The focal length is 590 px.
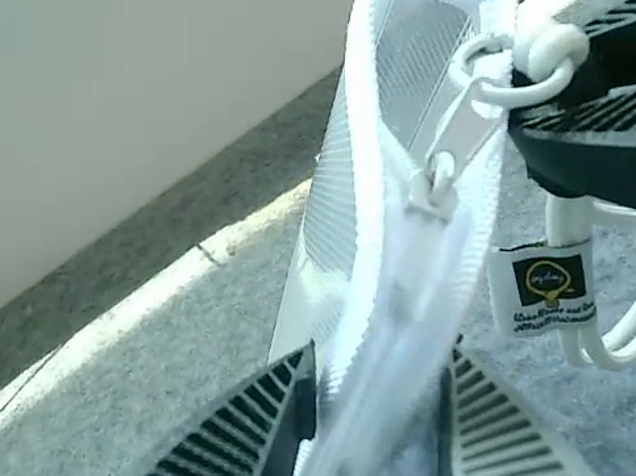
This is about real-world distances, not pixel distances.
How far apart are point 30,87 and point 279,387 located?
1.321 feet

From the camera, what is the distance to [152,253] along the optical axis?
0.455 meters

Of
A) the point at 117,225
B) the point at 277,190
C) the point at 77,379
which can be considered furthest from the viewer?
the point at 117,225

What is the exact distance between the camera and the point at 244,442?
100 millimetres

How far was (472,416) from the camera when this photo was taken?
0.102 metres

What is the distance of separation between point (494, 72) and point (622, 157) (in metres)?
0.041

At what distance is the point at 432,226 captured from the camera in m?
0.122

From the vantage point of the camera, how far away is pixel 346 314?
121 millimetres

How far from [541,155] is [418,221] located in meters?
0.037

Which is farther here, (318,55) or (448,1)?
(318,55)

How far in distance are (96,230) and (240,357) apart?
0.233 meters

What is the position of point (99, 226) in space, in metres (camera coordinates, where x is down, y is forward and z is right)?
(-0.009, 0.508, -0.184)

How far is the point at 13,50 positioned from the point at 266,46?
0.190 metres

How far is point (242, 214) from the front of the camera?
44.2 centimetres

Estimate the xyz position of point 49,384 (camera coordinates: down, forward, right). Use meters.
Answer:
(0.097, 0.395, -0.177)

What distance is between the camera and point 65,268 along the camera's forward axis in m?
0.492

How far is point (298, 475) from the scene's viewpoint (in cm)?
12.1

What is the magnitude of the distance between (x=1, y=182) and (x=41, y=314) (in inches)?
4.10

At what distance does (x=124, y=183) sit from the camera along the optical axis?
0.502m

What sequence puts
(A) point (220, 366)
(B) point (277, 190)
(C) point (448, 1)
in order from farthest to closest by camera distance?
(B) point (277, 190), (A) point (220, 366), (C) point (448, 1)

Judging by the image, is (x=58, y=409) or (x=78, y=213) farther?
(x=78, y=213)

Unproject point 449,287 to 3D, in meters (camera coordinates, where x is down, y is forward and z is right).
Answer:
(0.010, 0.119, 0.027)

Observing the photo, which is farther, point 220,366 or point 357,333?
point 220,366
